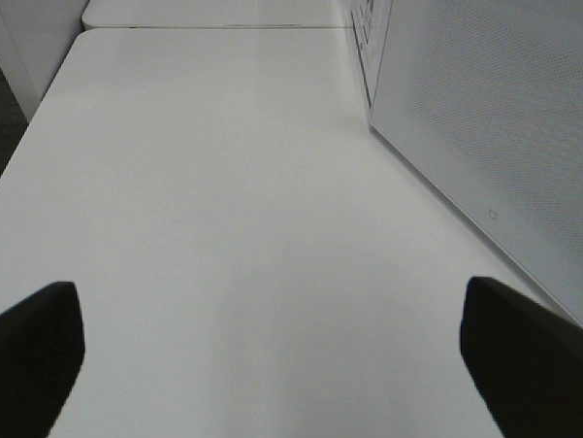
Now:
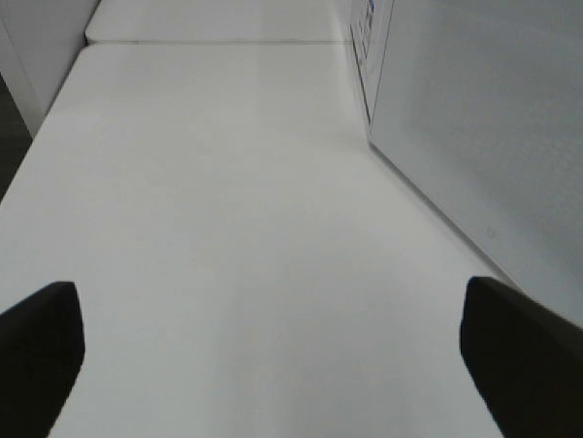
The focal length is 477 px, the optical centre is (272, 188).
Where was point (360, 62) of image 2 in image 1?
[361, 47]
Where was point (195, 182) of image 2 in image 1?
[194, 168]
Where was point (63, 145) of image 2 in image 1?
[60, 130]
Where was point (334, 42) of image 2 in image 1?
[334, 26]
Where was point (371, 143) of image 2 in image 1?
[371, 127]
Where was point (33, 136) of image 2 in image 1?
[28, 120]
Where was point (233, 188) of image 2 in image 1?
[232, 174]
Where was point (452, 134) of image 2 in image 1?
[453, 119]
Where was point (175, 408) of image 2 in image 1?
[174, 392]
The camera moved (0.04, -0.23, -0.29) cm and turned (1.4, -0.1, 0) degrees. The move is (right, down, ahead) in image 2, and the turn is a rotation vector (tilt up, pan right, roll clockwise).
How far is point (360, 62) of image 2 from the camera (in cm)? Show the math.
In image 1: (361, 47)
Lens distortion: small
Without the rotation = (361, 47) rotated by (-1.4, 0.1, 0) degrees = (361, 60)
Disparity in y = 60 - 62 = -2 px, too small to triangulate
Depth: about 62.3 cm
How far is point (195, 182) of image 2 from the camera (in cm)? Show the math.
In image 1: (194, 168)
Lens distortion: small
Without the rotation = (194, 168) rotated by (-1.4, 0.1, 0) degrees = (195, 180)
Disparity in y = 180 - 182 = -2 px, too small to triangulate
Depth: about 50.4 cm
